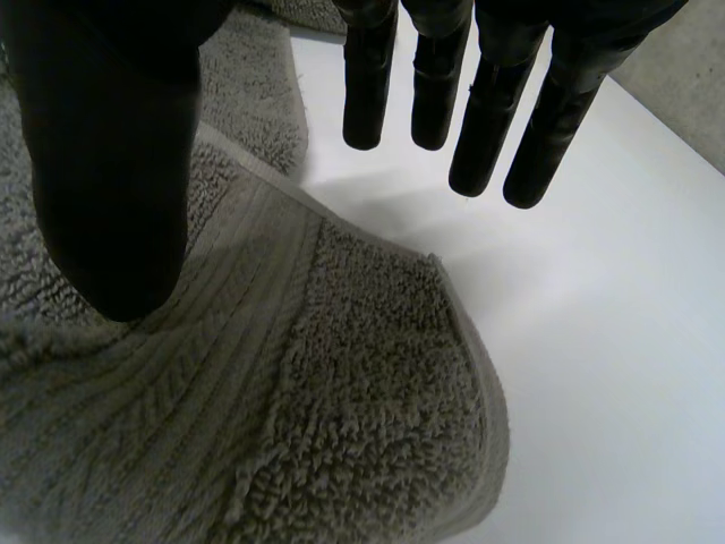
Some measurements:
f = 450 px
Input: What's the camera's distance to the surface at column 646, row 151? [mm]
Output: Approx. 453mm
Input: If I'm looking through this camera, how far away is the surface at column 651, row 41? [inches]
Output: Approx. 20.6in
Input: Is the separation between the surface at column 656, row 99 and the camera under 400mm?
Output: No
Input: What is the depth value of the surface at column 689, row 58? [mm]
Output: Approx. 501mm
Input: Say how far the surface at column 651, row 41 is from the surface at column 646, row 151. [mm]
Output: Approx. 172mm
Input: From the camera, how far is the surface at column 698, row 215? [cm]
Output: Approx. 40.9cm
